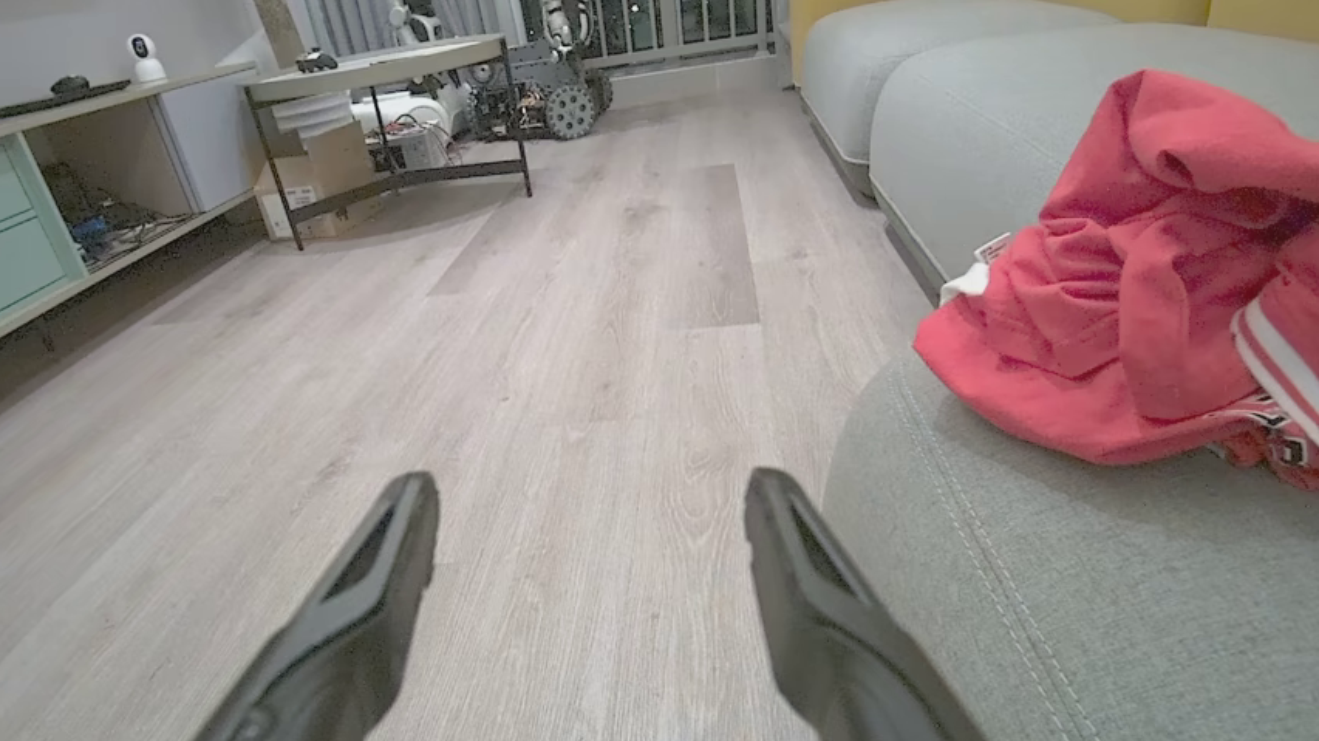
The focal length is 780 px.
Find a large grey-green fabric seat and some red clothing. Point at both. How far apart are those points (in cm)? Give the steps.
Large grey-green fabric seat: pixel (1256, 662), depth ≈ 25.1 cm
Red clothing: pixel (1248, 260), depth ≈ 29.1 cm
Offset in the image plane ≈ 14.2 cm
Depth offset = 29.1 - 25.1 = 4.0 cm
Straight-line distance = √(offset in the image plane² + depth offset²) = √(14.2² + 4.0²) = 14.8 cm
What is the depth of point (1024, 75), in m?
1.120
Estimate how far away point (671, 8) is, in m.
3.782
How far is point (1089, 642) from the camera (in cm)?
28.3
